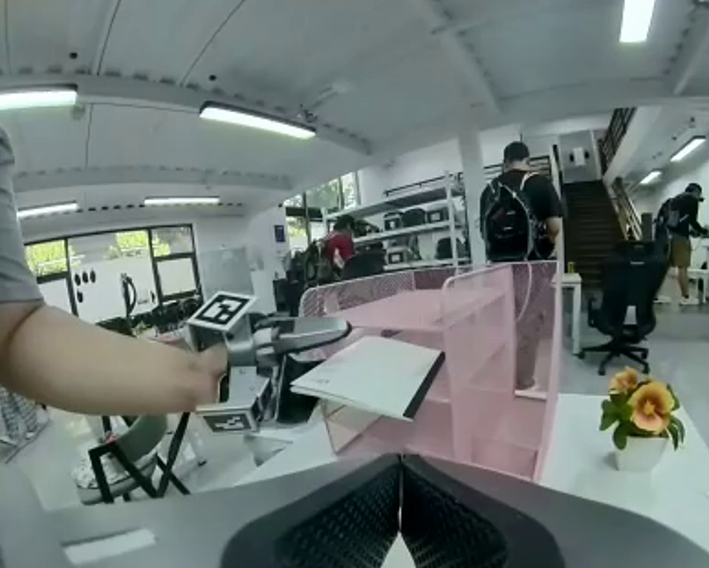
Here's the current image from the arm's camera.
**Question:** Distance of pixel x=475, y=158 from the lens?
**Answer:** 3.11 meters

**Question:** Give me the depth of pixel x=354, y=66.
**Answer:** 2.32 meters

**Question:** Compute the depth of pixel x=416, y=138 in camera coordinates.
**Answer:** 3.64 meters

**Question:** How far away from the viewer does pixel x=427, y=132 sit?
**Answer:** 3.52 meters

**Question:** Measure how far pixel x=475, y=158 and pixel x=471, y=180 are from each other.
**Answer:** 0.28 meters

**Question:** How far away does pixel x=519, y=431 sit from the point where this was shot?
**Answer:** 0.39 meters

